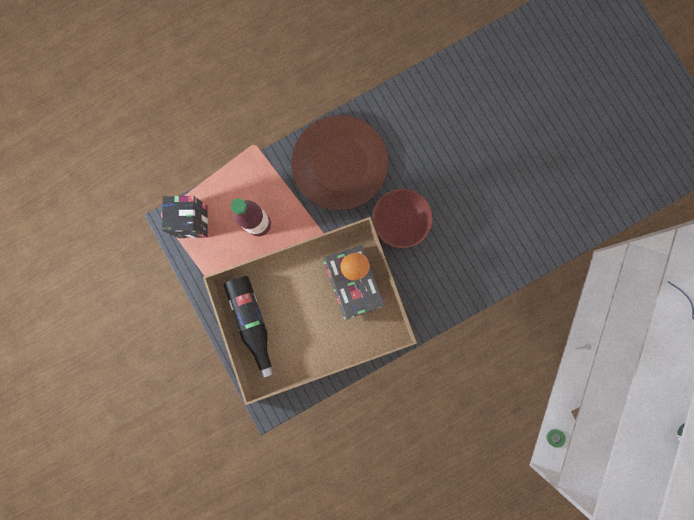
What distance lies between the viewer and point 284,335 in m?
1.400

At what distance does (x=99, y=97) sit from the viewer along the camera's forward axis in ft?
7.287

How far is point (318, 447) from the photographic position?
6.786ft

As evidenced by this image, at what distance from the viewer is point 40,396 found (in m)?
2.118

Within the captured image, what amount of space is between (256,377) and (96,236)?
110.2 cm

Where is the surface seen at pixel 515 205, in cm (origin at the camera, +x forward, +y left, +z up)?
(141.5, -39.8, 12.8)

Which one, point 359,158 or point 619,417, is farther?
point 619,417

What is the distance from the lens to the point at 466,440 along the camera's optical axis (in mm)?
2054

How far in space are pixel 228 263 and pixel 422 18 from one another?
1320mm

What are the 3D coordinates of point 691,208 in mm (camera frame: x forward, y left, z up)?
(2108, -1212, 181)

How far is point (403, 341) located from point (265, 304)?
33.5 centimetres

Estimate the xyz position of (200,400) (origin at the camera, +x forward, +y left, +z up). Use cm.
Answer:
(209.8, 51.1, -49.3)

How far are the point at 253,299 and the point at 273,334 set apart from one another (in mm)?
100

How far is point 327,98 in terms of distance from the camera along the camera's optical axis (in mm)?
2192

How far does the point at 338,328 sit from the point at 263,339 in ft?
0.579

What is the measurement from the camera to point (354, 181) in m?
1.430

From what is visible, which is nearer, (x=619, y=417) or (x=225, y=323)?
(x=225, y=323)

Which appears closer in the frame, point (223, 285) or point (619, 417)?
point (223, 285)

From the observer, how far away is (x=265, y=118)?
2192 millimetres

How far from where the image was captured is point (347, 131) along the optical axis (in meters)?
1.438

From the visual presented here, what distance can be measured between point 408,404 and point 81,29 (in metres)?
1.831
